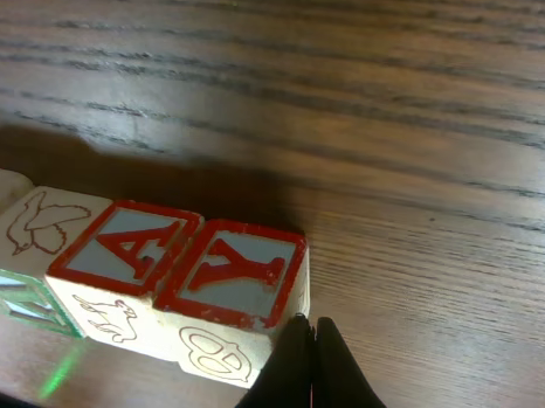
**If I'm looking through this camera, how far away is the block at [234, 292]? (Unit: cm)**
8.9 centimetres.

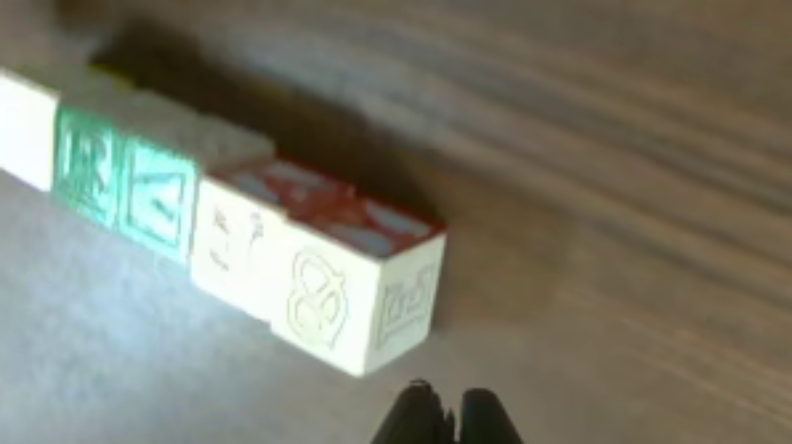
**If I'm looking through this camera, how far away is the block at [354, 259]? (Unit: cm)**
19.8 centimetres.

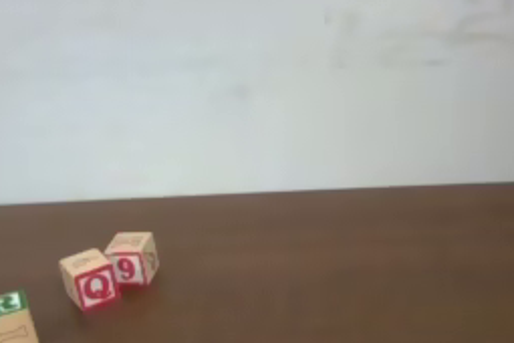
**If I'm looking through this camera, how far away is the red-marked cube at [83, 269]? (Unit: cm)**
45.8 centimetres.

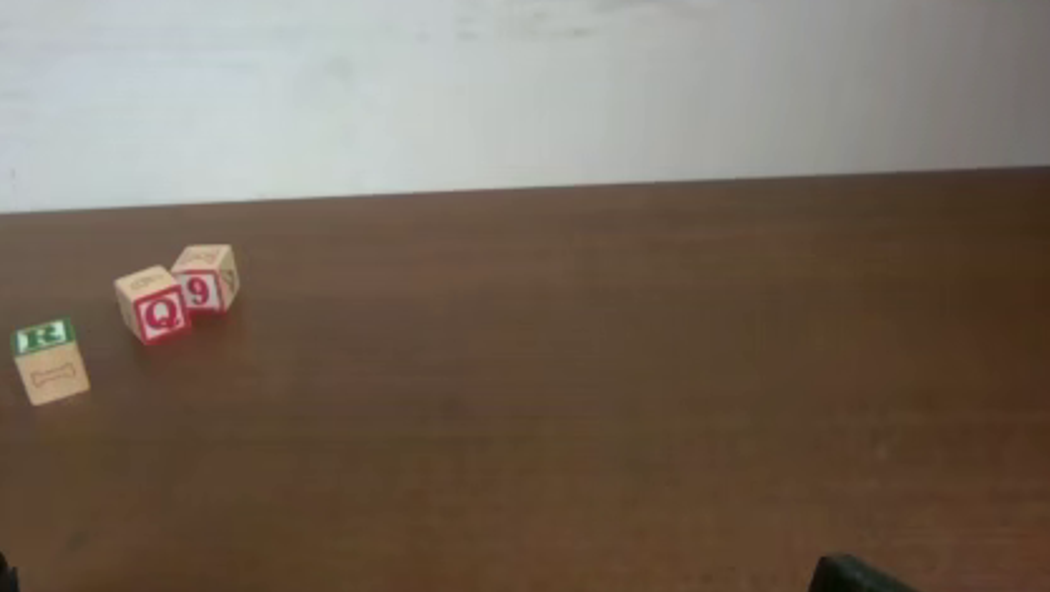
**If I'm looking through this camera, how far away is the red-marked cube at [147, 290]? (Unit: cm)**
45.8 centimetres.

